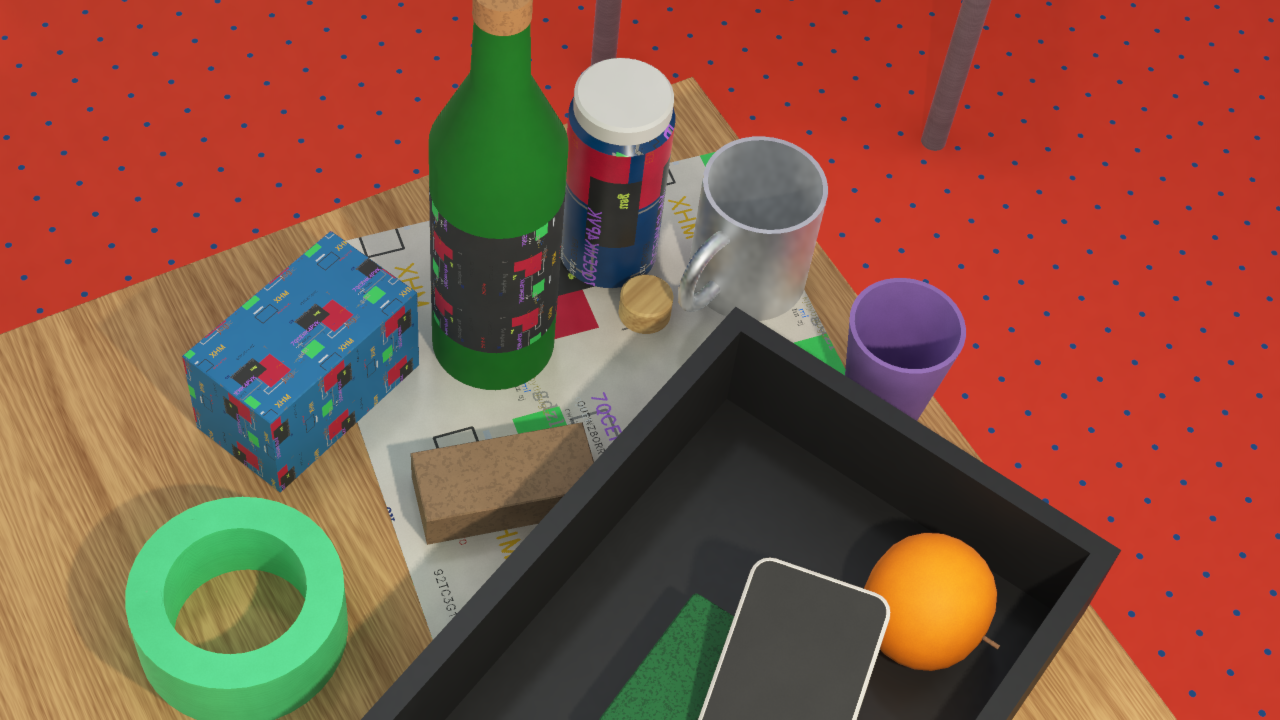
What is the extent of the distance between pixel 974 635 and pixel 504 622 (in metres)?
0.255

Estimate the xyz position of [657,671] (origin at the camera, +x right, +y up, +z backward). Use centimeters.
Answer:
(0.9, -16.7, -103.1)

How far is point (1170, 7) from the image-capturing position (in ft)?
7.546

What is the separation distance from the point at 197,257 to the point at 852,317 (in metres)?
1.039

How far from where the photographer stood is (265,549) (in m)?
1.070

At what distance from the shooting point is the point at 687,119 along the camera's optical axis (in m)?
1.312

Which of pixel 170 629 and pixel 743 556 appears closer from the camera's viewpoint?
pixel 170 629

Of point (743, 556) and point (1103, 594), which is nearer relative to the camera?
point (743, 556)

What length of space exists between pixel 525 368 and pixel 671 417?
0.114 metres

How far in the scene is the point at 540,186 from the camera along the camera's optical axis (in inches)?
40.43

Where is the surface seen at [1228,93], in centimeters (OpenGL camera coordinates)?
(68.2, 30.9, -222.7)

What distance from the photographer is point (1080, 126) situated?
217.9cm

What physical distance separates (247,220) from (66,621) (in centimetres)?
99.3

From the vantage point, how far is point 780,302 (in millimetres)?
1210

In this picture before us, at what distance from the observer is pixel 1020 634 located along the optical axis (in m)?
1.104

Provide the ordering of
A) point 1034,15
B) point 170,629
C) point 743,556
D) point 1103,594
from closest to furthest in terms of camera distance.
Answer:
point 170,629
point 743,556
point 1103,594
point 1034,15

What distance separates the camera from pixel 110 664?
3.456ft
